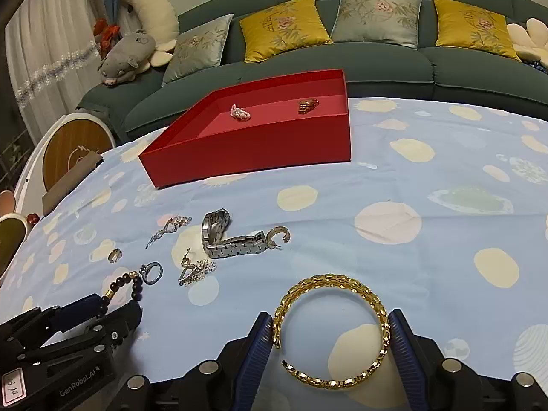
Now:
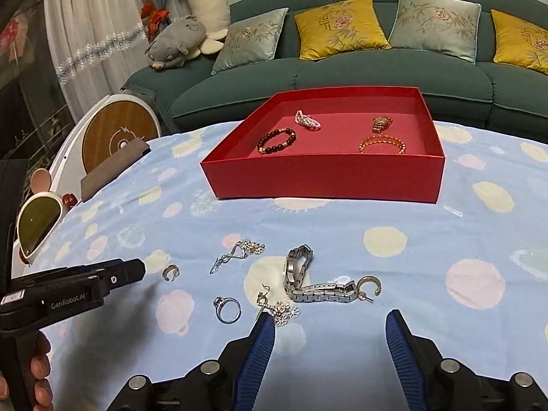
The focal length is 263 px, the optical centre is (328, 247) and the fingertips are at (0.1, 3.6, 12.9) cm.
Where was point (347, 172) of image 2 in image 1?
[261, 143]
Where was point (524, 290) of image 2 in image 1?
[445, 224]
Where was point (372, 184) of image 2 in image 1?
[287, 151]
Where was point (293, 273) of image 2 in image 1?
[208, 231]
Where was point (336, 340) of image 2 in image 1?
[246, 286]
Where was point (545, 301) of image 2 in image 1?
[472, 233]
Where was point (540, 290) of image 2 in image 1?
[465, 224]
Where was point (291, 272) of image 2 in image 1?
[206, 230]
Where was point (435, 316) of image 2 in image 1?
[344, 254]
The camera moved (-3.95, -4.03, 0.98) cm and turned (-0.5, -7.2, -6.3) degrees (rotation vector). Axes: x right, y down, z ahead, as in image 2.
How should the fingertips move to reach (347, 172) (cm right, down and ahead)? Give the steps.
Same point in image 1: (261, 143)
Lens distortion: too large to triangulate
Depth ≈ 22.4 cm
Right of the camera = (x - centre x) · depth / focal length = (347 - 328) · 22.4 / 263 = 1.6 cm
Down from the camera = (y - centre y) · depth / focal length = (172 - 247) · 22.4 / 263 = -6.4 cm
Offset = (right, down, depth) - fingertips = (1.6, -6.4, 22.4) - (0.1, 3.6, 12.9) = (1.5, -10.0, 9.5) cm
Between the fingers? no
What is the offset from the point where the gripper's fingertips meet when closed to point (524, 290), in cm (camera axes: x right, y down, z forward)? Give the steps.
Same point in image 1: (445, 224)
Lens distortion: too large to triangulate
Depth ≈ 15.6 cm
Right of the camera ≈ 14.9 cm
Down from the camera ≈ 3.3 cm
Offset = (right, down, depth) - fingertips = (14.9, 3.3, 15.6) - (0.1, 3.6, 12.9) = (14.8, -0.3, 2.7) cm
Between the fingers? no
